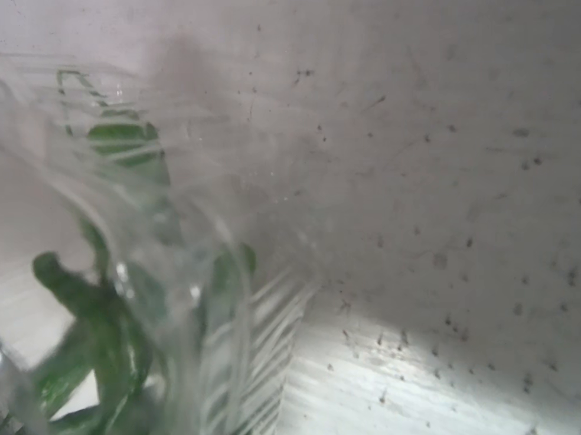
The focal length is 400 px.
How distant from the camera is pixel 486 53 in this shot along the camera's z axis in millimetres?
114

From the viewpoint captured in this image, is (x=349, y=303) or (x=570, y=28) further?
(x=349, y=303)

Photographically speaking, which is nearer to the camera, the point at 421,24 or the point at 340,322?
the point at 421,24

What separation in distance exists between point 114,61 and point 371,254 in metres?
0.13

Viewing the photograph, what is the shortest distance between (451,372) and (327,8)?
0.353 ft

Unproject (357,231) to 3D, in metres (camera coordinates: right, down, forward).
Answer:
(0.020, 0.004, 0.133)

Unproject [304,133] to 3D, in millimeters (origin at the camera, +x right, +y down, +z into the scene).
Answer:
(3, -26, 135)

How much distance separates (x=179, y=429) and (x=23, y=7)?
0.690 feet

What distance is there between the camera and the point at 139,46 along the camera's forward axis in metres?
0.16

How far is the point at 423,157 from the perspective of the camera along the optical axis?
0.12 metres

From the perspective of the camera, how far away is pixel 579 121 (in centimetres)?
10.9

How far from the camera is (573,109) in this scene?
10.9 cm

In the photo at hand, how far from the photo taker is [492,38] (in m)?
0.11

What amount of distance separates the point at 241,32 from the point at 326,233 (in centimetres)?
7.1

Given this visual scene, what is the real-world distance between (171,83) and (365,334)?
112mm

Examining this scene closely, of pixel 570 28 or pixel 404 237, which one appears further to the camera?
pixel 404 237

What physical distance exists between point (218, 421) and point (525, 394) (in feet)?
0.27

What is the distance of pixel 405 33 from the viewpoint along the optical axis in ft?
0.39

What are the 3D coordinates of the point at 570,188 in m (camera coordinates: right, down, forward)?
(0.065, -0.006, 0.112)

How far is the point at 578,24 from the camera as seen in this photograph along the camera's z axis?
0.11 metres

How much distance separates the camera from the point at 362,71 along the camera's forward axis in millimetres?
125
